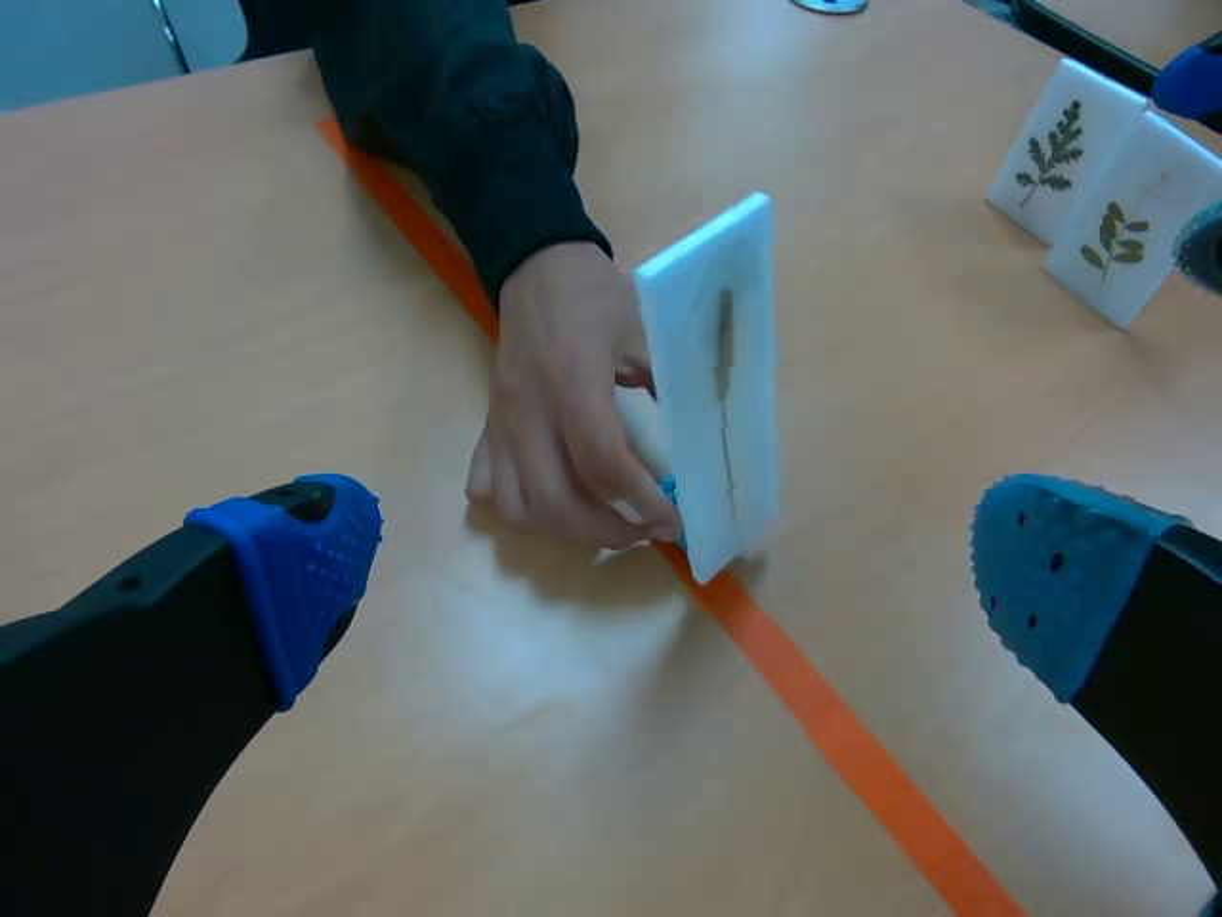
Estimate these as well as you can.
The white card near <1083, 109> is approximately 49 mm in width.
From the look of it, the white card near <1083, 109> is 424 mm from the camera.
